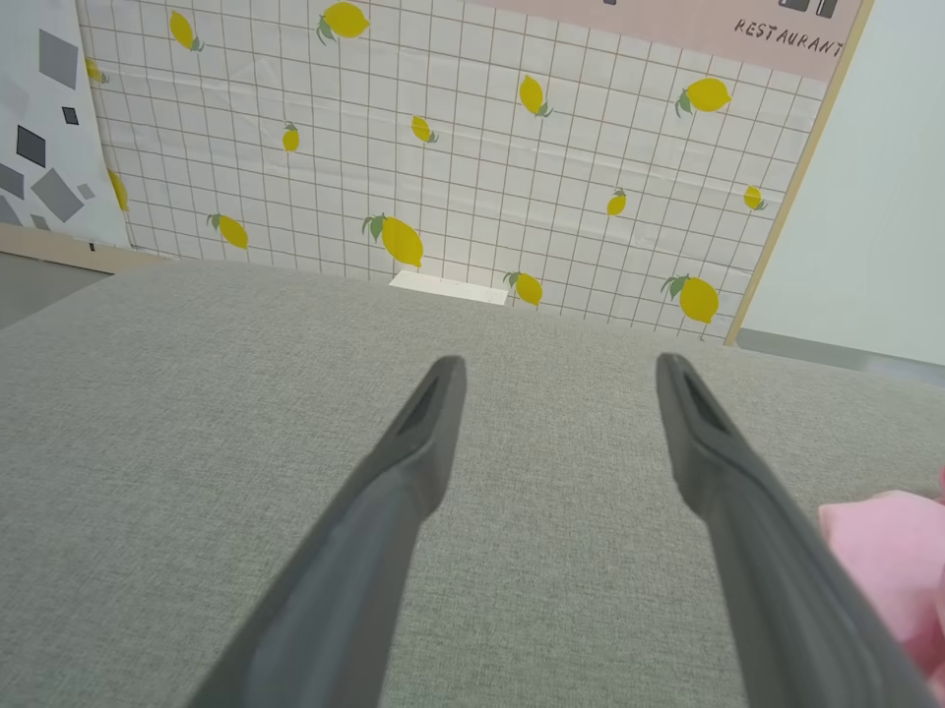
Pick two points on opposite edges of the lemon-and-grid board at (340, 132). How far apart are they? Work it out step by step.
Actual size ≈ 124.2 cm
Opposite edges: (95, 94), (781, 201)
Size in the image = √((781 - 95)² + (201 - 94)²) = 694 px
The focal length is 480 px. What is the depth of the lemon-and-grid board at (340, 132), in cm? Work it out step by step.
Distance = focal length · actual size / size in the image = 480 · 124.2 / 694 = 85.9 cm
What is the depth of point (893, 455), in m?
0.328
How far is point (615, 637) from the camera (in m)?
0.191
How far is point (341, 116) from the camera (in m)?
0.818
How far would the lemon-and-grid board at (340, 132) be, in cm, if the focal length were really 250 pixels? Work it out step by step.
Distance = focal length · actual size / size in the image = 250 · 124.2 / 694 = 44.7 cm
